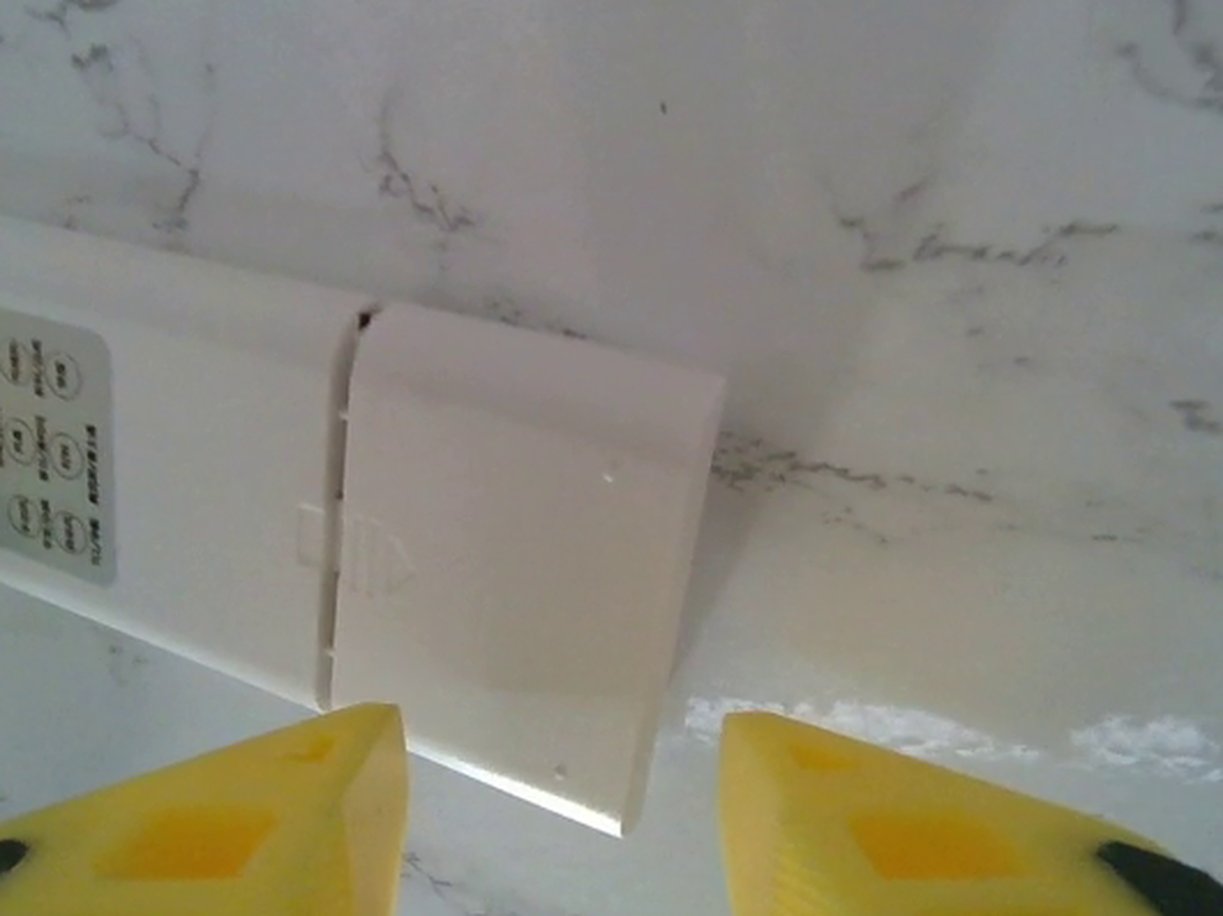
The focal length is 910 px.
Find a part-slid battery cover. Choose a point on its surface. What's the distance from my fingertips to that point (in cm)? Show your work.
Where the fingertips would meet: at (563, 752), depth ≈ 9.3 cm
Part-slid battery cover: at (513, 534), depth ≈ 9.6 cm
Ahead = object depth - fingertip depth = 9.6 - 9.3 = 0.3 cm
Right of the fingertips ≈ -0.5 cm
Down from the fingertips ≈ -2.2 cm
Straight-line distance = sqrt(ahead^2 + right^2 + down^2) = sqrt(0.3^2 + (-0.5)^2 + (-2.2)^2) = 2.3 cm
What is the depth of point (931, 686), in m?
0.101
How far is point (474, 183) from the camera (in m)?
0.107
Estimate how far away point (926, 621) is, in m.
0.099
